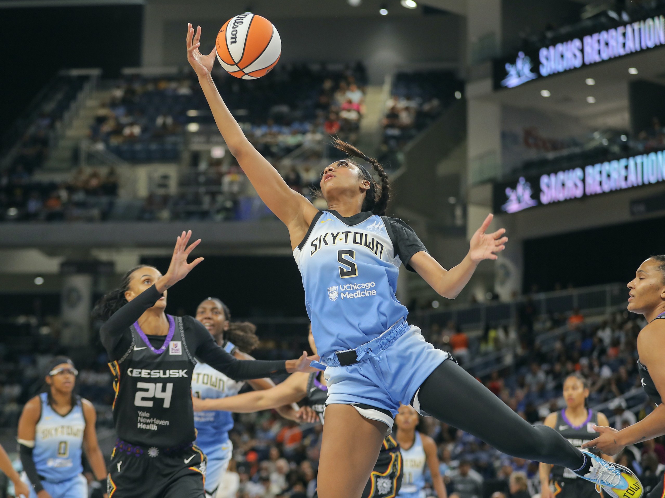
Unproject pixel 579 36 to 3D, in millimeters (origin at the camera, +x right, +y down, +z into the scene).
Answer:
(6981, -6012, 23507)

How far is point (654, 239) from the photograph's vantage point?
2426cm

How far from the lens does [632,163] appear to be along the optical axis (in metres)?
21.9

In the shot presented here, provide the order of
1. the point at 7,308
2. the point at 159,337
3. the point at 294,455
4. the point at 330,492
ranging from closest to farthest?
1. the point at 330,492
2. the point at 159,337
3. the point at 294,455
4. the point at 7,308

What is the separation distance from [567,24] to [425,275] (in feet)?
75.2

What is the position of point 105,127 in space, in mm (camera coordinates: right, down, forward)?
(-8412, -4492, 30576)

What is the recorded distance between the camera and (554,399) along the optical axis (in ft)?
55.8

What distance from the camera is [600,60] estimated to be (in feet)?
75.4

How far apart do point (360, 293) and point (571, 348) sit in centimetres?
1656

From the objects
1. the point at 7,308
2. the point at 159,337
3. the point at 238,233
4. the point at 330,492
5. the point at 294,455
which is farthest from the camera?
the point at 7,308

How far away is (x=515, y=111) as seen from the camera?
2800cm

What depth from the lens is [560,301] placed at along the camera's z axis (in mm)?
22859

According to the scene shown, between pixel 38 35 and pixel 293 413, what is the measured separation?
3225cm

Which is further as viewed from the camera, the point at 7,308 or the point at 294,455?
the point at 7,308

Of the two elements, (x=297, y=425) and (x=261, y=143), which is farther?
(x=261, y=143)

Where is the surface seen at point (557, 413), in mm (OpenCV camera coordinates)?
(2392, 1751, 8844)

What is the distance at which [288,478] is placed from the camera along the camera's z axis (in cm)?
1454

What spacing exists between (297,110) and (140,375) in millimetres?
25742

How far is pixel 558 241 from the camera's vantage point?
1063 inches

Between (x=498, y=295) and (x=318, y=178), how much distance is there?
22.0 feet

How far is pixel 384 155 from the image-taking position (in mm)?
26017

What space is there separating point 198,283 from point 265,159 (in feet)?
91.2

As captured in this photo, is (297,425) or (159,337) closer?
(159,337)
